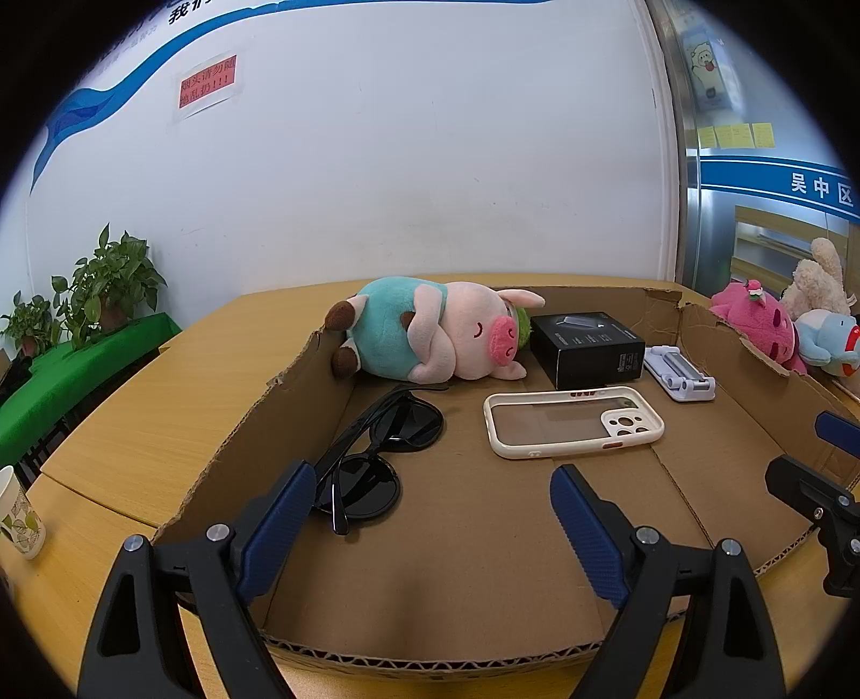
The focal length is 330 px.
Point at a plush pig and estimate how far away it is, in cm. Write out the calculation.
Pixel: (416, 331)
Opposite edges: (429, 382), (436, 283)
Span in the image = √((436 - 429)² + (382 - 283)²) = 99 px
Actual span ≈ 8.9 cm
Depth = focal length · actual span / span in the image = 330 · 8.9 / 99 = 29.7 cm
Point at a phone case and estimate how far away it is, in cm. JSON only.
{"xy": [551, 423], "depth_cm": 25.5}
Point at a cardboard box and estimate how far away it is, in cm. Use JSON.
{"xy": [470, 581], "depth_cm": 14.2}
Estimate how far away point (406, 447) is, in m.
0.235
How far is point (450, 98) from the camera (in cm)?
62.7
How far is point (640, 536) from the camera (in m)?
0.066
